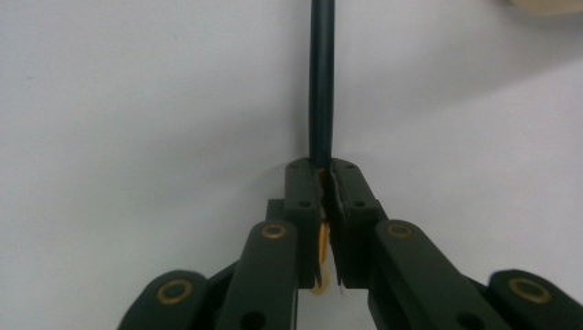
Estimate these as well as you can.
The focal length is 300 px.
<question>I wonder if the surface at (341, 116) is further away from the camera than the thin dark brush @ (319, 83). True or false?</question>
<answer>True</answer>
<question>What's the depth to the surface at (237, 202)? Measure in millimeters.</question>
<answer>115 mm</answer>
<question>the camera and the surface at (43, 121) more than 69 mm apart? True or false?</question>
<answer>True</answer>
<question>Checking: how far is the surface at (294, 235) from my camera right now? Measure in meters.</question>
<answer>0.069 m</answer>
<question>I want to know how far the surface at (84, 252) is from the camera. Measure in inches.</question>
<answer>4.3 in</answer>
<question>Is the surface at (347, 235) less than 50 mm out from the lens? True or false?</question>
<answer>False</answer>
